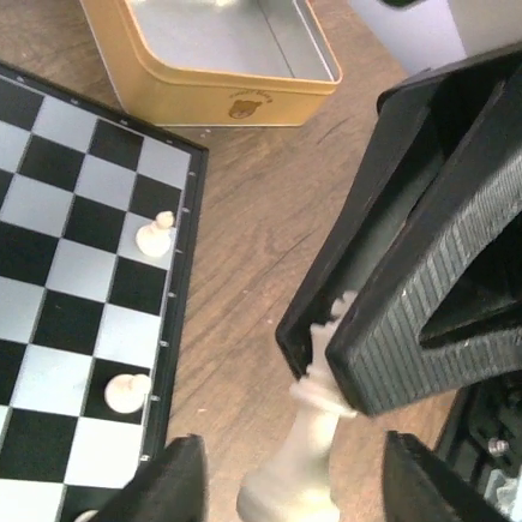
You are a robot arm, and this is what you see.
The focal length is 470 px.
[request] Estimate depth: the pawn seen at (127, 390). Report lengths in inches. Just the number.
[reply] 9.5
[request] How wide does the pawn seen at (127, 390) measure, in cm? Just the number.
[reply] 2.1
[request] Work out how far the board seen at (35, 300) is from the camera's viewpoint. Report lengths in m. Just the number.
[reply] 0.244
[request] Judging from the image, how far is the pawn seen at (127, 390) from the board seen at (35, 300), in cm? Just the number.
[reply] 6.8
